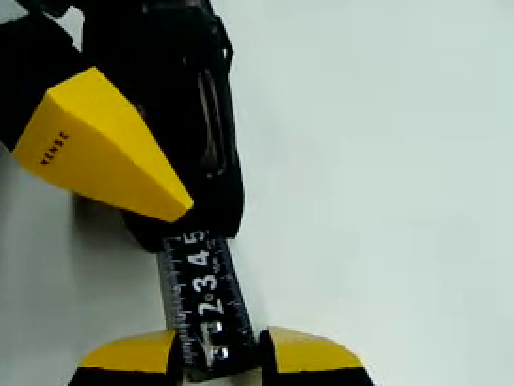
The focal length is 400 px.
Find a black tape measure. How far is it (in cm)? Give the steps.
Pixel: (204, 302)
Edges: (170, 315), (241, 294)
Apparent size = √((241 − 170)² + (315 − 294)²) = 74 px
True size ≈ 2.3 cm
Depth = focal length × true size ÷ apparent size = 400 × 2.3 ÷ 74 = 12.4 cm
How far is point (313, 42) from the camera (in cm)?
23.9
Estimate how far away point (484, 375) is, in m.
0.101
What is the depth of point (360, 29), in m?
0.249
